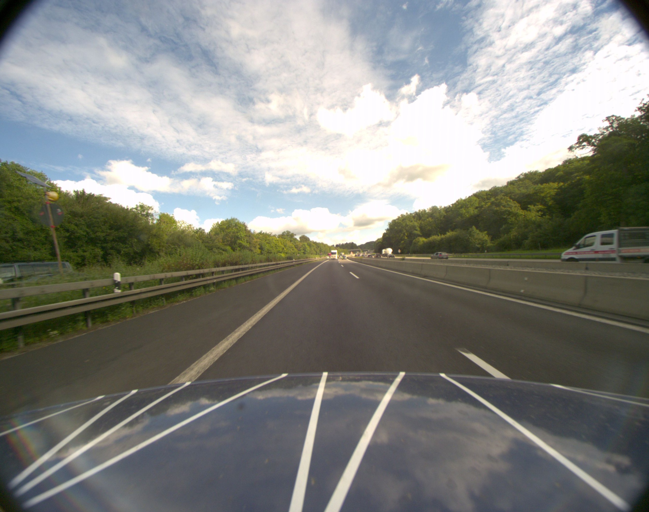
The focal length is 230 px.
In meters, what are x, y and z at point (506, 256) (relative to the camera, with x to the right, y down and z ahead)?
(29.49, -0.38, 37.26)

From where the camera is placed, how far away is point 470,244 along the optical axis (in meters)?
61.6

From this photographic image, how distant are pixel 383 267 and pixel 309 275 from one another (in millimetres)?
11942

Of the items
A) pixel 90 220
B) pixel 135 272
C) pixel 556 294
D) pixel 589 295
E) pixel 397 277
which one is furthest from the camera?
pixel 90 220

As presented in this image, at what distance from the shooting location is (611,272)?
7.45 metres

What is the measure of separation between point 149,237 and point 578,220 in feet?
247

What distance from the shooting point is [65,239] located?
21.7m

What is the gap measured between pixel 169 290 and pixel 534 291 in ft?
41.3

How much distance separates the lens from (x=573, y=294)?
6.23m

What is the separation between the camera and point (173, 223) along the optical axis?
59.4 m

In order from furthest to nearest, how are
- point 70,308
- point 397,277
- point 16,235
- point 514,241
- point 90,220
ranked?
1. point 514,241
2. point 90,220
3. point 16,235
4. point 397,277
5. point 70,308

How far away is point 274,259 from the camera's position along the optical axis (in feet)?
88.6

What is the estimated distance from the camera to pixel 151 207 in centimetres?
5702

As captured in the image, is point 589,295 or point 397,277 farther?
point 397,277

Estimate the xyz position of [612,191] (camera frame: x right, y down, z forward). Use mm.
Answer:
(41761, -9735, 33162)

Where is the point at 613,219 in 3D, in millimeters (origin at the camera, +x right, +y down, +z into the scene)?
(43490, -5963, 34464)

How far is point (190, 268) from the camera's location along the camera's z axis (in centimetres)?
1067

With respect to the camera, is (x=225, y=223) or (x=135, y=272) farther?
(x=225, y=223)

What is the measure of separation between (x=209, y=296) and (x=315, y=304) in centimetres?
593

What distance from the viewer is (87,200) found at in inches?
1012

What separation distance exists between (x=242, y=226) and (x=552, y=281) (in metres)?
64.9

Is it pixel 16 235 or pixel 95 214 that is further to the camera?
pixel 95 214

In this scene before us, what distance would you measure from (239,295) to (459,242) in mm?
71873
